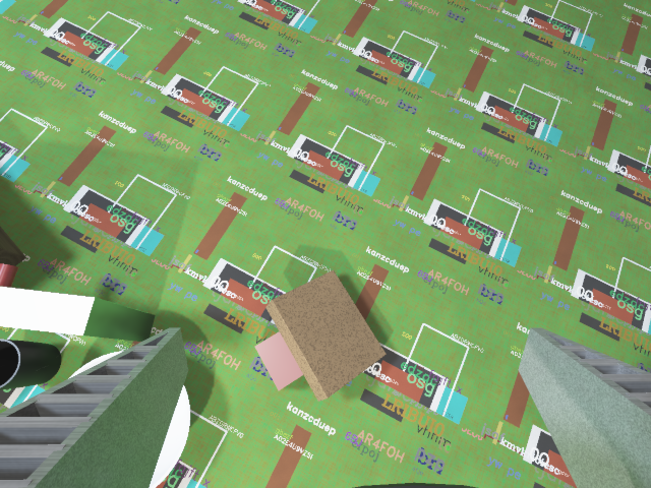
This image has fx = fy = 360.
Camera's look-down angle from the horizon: 72°
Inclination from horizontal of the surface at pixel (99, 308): 90°
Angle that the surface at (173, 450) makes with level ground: 49°
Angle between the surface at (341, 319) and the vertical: 66°
